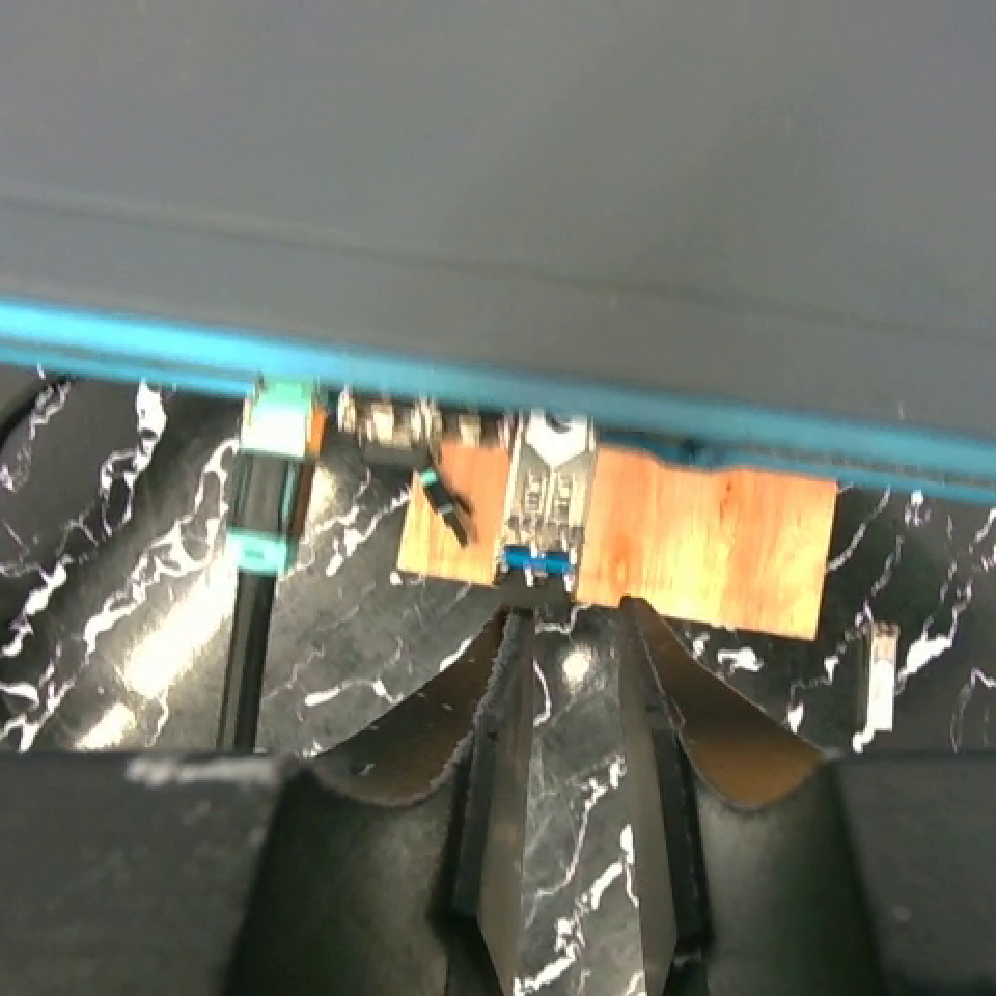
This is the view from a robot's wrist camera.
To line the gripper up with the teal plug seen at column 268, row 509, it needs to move 54 mm left.
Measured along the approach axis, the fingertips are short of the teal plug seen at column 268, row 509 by 10 mm.
